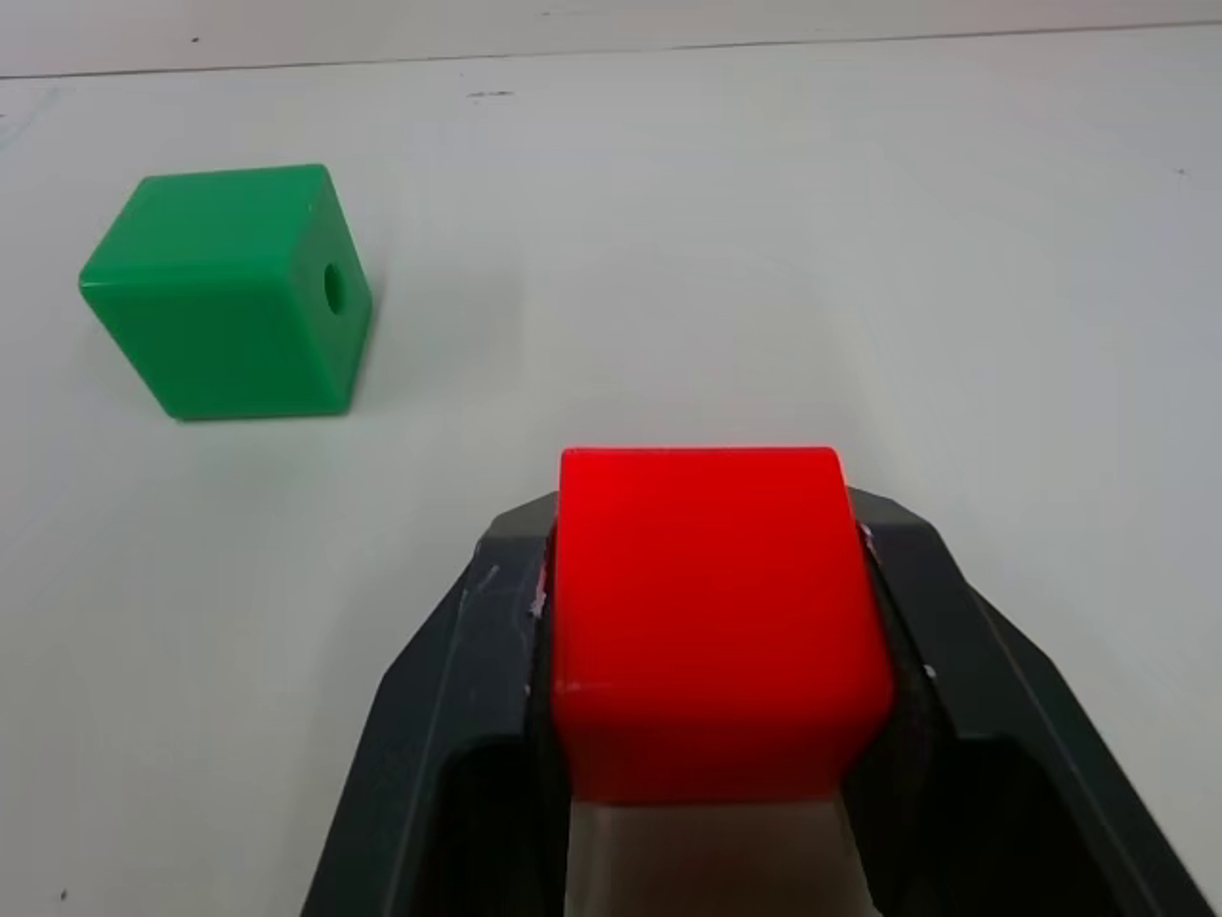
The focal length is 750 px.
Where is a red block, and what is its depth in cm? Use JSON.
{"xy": [713, 612], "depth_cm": 6.5}
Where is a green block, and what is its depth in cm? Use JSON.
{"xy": [230, 293], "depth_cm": 10.6}
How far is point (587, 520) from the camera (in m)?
0.072
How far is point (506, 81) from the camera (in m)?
0.210
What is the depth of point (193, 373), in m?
0.118
